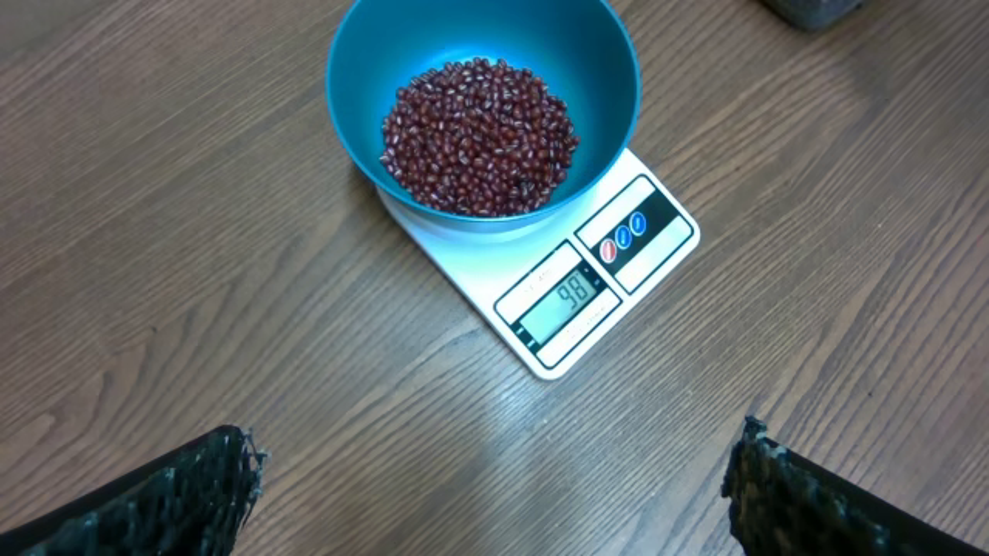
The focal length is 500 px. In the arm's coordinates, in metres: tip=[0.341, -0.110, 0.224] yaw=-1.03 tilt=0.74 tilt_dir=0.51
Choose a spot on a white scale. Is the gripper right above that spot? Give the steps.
White scale: pixel (553, 277)
Going straight down, the gripper lands at: (480, 434)
Offset right in the picture ≈ 0.045 m
Offset up in the picture ≈ 0.098 m
Picture right, in the arm's axes = (cos(yaw), sin(yaw)) = (cos(-1.03), sin(-1.03)) = (0.515, -0.857)
Picture up, in the arm's axes = (-sin(yaw), cos(yaw)) = (0.857, 0.515)
Move = offset right × picture right + offset up × picture up = 0.045 × (0.515, -0.857) + 0.098 × (0.857, 0.515) = (0.107, 0.012) m
Goal = tip + move = (0.341, -0.110) + (0.107, 0.012) = (0.448, -0.098) m
Length of the move = √(0.107² + 0.012²) = 0.108 m
Lined up (within 0.02 m)? 0.108 ≥ 0.02, so no
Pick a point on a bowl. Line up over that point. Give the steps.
Bowl: pixel (561, 37)
Going straight down, the gripper lands at: (480, 434)
Offset right in the picture ≈ 0.045 m
Offset up in the picture ≈ 0.240 m
Picture right, in the arm's axes = (cos(yaw), sin(yaw)) = (cos(-1.03), sin(-1.03)) = (0.515, -0.857)
Picture up, in the arm's axes = (-sin(yaw), cos(yaw)) = (0.857, 0.515)
Move = offset right × picture right + offset up × picture up = 0.045 × (0.515, -0.857) + 0.240 × (0.857, 0.515) = (0.229, 0.085) m
Goal = tip + move = (0.341, -0.110) + (0.229, 0.085) = (0.570, -0.025) m
Length of the move = √(0.229² + 0.085²) = 0.244 m
Lined up before moving (within 0.02 m)? 0.244 ≥ 0.02, so no
